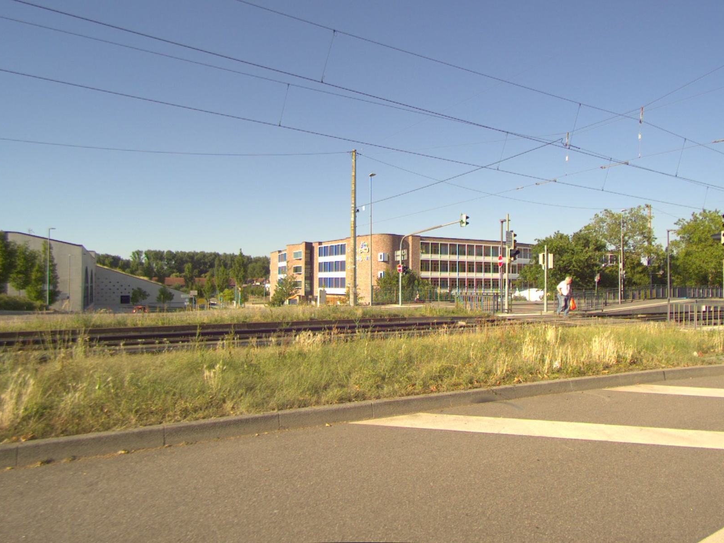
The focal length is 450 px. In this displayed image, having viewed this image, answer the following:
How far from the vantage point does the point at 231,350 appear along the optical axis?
6.50 metres

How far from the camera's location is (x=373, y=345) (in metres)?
6.99

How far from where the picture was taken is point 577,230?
50.9m

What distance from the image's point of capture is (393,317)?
15.7 meters

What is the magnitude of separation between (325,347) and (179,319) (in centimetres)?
747

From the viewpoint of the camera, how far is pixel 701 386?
6.20 m

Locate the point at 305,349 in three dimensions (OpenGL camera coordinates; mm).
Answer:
(-815, -1081, -6422)

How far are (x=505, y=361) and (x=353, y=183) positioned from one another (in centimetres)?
3035

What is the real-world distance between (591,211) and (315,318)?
172 ft

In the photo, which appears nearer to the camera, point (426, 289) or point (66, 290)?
point (426, 289)

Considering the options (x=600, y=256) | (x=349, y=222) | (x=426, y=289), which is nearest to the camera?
(x=349, y=222)

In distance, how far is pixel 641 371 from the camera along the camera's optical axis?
6667mm

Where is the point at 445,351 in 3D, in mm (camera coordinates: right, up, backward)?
(1230, -1137, -6532)

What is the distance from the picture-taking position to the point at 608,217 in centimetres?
5568

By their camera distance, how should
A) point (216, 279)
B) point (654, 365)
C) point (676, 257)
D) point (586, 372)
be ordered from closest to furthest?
point (586, 372), point (654, 365), point (216, 279), point (676, 257)

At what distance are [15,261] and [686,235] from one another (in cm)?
8104

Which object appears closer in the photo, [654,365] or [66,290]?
[654,365]

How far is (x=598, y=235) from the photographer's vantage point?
5403 cm

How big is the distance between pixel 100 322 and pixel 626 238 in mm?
61499

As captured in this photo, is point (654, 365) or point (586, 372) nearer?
point (586, 372)

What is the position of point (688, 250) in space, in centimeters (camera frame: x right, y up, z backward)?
(4625, 285, -6252)

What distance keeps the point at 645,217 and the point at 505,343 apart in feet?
186

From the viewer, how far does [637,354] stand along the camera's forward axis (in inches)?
297
